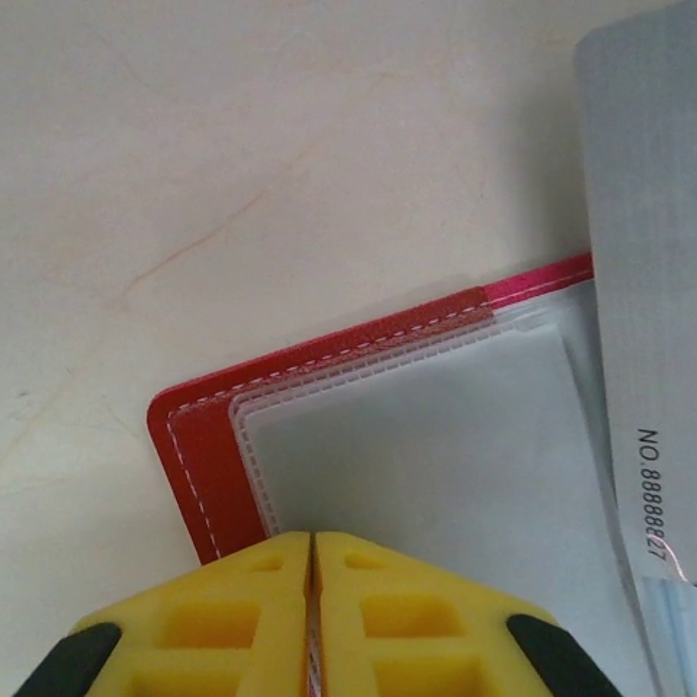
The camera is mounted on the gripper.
| sideways and up-down gripper shift to the red cover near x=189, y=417 | Left by 2 cm; up by 2 cm. |
| fingertip plane to the red cover | 1 cm. |
